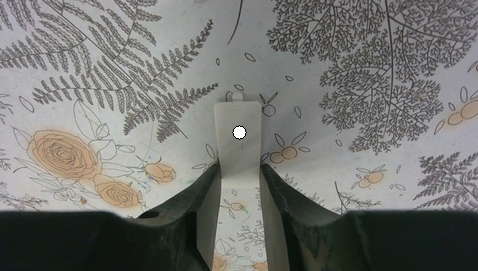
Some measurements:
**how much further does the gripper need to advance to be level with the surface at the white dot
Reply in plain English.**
Approximately 0.007 m.

